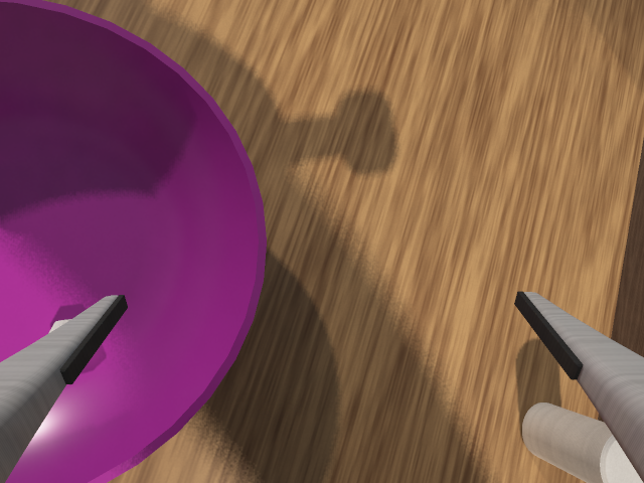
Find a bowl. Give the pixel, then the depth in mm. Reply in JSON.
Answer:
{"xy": [117, 222], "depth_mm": 158}

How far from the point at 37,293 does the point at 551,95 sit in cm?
28.3

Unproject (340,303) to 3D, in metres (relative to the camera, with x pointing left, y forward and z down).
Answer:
(-0.009, 0.183, 0.029)

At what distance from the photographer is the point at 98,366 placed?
5.81 inches

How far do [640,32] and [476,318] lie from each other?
0.762 ft

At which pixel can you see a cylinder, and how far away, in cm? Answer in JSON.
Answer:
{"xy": [577, 445], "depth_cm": 16.9}

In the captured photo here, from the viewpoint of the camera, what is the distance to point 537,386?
8.09 inches

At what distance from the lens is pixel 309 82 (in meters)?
0.192

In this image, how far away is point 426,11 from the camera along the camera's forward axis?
21.5 centimetres

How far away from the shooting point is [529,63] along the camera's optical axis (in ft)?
0.756

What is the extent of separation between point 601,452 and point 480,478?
0.057 m

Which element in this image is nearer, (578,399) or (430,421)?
(430,421)

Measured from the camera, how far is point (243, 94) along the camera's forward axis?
0.597 ft

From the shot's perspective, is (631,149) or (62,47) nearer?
(62,47)

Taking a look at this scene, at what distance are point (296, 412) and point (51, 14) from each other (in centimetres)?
17.9

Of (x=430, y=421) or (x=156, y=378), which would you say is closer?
(x=156, y=378)

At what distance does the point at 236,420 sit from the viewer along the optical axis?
16.5 centimetres

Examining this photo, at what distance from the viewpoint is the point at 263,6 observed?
190 mm

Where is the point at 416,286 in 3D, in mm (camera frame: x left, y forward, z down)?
(-47, 194, 23)
